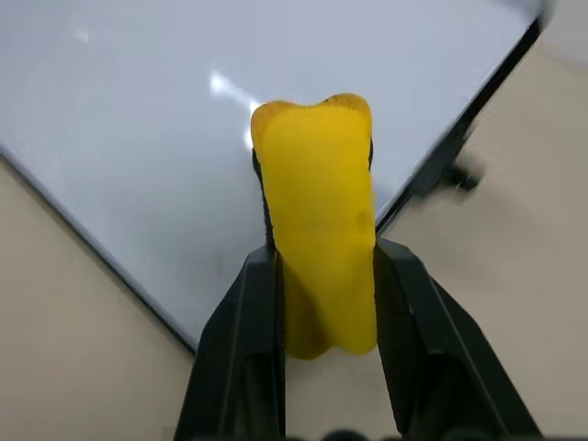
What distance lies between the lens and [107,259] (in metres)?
0.146

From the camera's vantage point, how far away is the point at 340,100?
0.100 meters

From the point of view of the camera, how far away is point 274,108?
0.098 metres

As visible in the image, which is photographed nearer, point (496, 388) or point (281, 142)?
point (496, 388)

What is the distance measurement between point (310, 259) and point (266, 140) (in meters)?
0.033

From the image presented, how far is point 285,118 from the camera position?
9.4 centimetres

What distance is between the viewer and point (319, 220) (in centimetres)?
9.0

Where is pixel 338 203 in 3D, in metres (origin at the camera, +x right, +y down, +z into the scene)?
(0.012, -0.004, 0.090)

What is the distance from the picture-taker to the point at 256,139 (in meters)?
0.098

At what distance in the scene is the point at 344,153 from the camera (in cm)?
9.3

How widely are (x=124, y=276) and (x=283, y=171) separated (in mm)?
89

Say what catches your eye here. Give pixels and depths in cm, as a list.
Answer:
- eraser (320, 241): 9.0 cm

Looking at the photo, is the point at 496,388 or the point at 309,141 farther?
the point at 309,141

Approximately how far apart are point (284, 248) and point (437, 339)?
0.042 metres

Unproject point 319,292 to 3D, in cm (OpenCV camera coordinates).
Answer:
(0.8, 1.8, 9.1)

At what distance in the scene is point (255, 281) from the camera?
2.99 inches

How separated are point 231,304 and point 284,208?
0.030 metres
